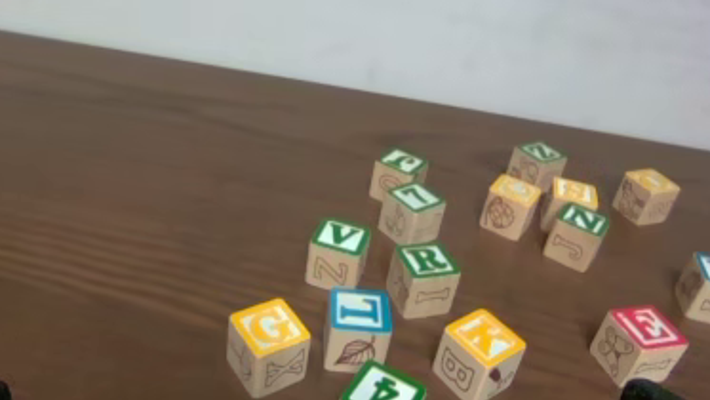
1. What is the depth value of the surface at (x=657, y=143)?
Options: 1237 millimeters | 2490 millimeters | 614 millimeters | 5015 millimeters
614 millimeters
2. What is the depth value of the surface at (x=286, y=227)?
Options: 415 millimeters | 242 millimeters | 141 millimeters
415 millimeters
3. What is the depth value of the surface at (x=400, y=254)?
Options: 359 millimeters | 247 millimeters | 118 millimeters | 171 millimeters
359 millimeters
4. What is the depth value of the surface at (x=657, y=229)?
Options: 300 millimeters | 481 millimeters
481 millimeters
5. What is the depth value of the surface at (x=512, y=8)?
Options: 1148 millimeters | 567 millimeters | 2325 millimeters
567 millimeters
